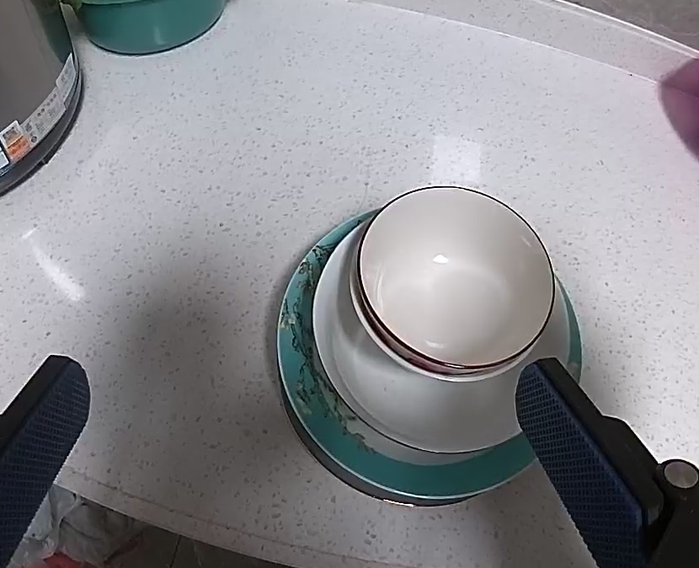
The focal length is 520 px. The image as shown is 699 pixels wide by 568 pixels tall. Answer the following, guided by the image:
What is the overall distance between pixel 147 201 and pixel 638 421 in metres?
0.444

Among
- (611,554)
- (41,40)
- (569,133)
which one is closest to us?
(611,554)

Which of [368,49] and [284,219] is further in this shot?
[368,49]

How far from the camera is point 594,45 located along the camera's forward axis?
547 millimetres

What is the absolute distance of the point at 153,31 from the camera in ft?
1.493

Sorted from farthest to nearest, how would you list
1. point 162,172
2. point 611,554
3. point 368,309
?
point 162,172
point 368,309
point 611,554

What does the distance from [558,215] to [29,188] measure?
0.482 meters

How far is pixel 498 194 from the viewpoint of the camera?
1.468ft

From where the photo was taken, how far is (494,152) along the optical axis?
0.470m

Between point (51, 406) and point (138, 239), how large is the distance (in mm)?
325

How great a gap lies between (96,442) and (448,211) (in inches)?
11.07

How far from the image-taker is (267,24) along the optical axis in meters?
0.526

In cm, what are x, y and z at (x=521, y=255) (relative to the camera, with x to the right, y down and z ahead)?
(10.6, -1.5, 30.9)

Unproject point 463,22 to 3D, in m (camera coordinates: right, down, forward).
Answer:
(0.145, -0.311, 0.563)

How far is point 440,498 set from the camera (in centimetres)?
28.8

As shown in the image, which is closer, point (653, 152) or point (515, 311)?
point (515, 311)

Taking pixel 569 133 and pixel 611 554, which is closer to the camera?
pixel 611 554

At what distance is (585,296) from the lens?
0.409 meters

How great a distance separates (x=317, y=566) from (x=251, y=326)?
0.176m

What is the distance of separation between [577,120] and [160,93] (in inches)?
17.30

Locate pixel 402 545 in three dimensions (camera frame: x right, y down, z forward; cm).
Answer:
(3.8, 17.4, 31.3)

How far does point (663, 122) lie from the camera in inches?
20.82

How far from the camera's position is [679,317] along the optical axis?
1.345 ft
